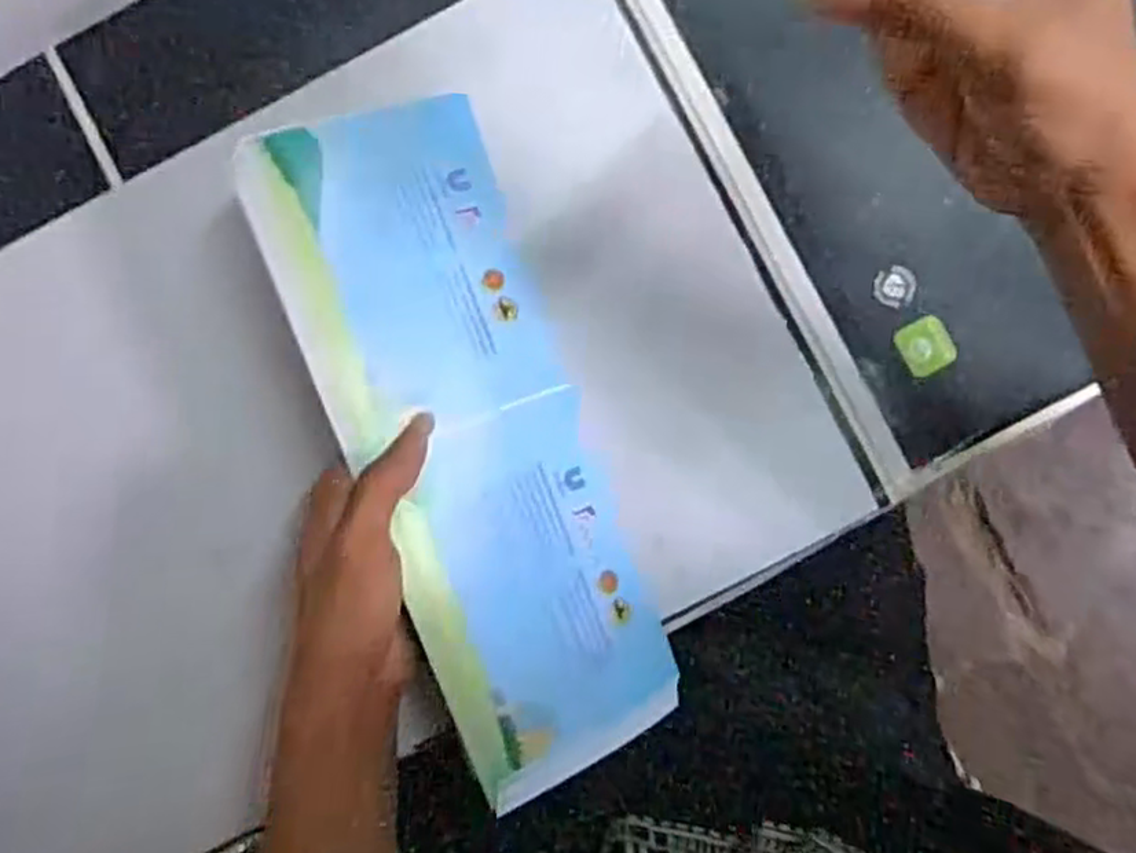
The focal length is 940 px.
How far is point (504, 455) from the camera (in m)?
0.426
